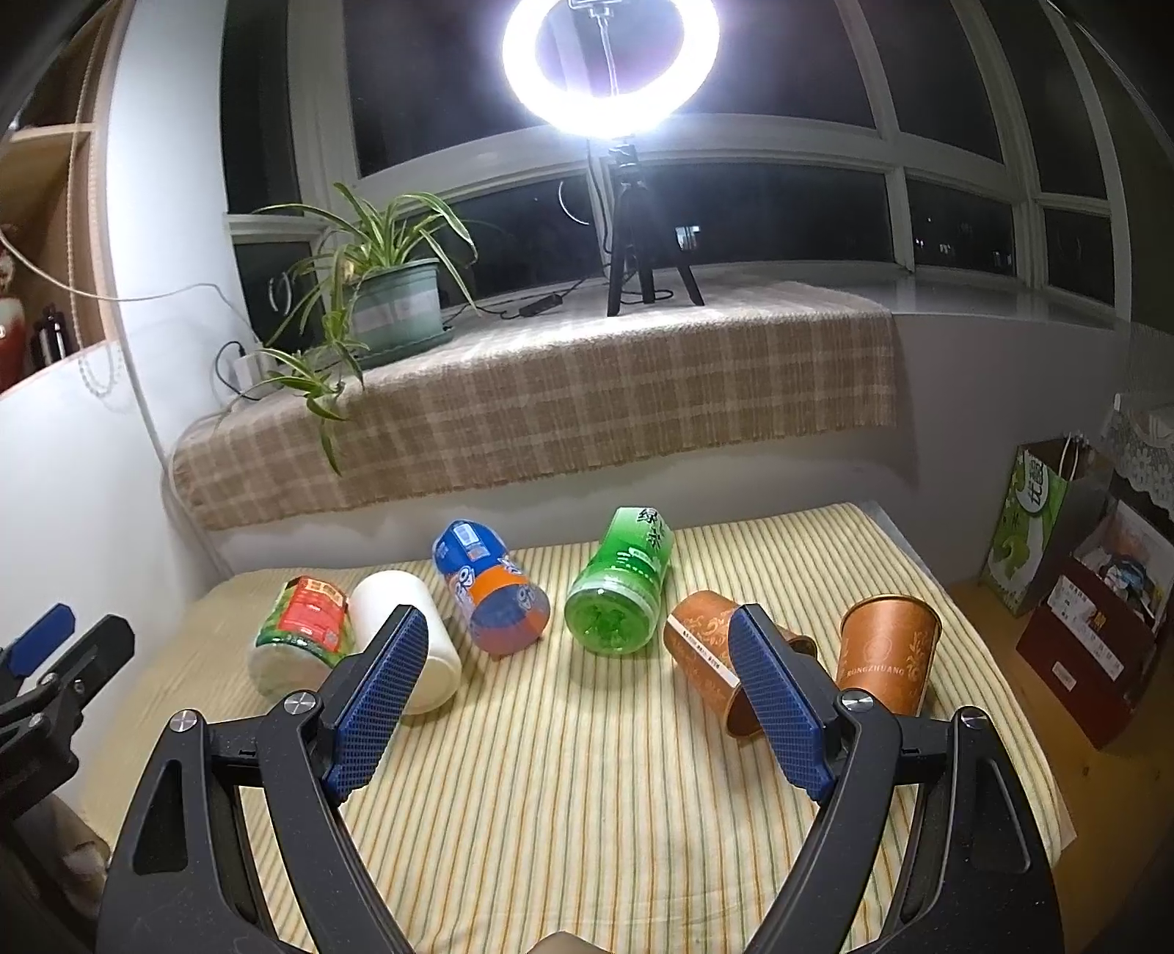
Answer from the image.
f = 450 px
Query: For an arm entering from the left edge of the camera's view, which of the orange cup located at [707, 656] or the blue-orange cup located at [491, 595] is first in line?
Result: the blue-orange cup
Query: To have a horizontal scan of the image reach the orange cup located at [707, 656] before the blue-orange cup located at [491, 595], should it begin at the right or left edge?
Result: right
